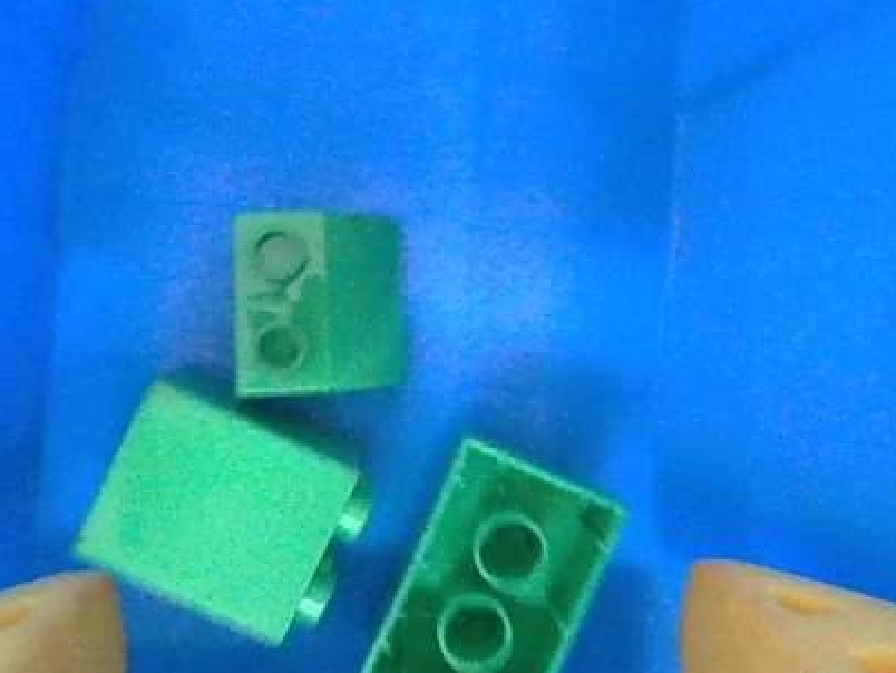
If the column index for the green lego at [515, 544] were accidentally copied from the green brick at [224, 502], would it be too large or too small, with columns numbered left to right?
Too small.
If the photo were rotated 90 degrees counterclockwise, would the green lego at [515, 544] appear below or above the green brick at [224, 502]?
Above.
